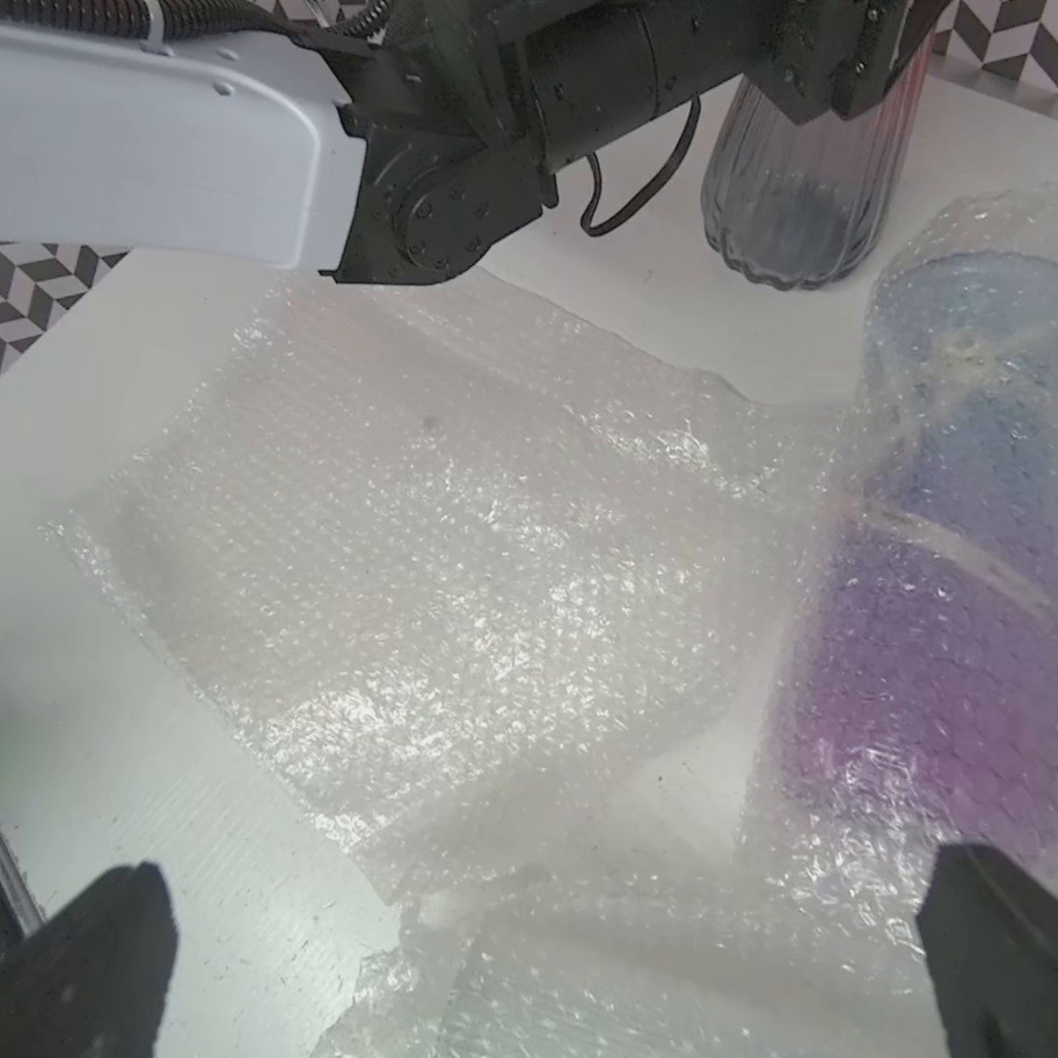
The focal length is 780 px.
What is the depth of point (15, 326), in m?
0.601
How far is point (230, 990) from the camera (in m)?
0.359
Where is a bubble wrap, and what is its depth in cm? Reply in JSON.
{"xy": [452, 542], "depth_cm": 42.7}
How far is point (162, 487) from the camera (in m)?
0.492
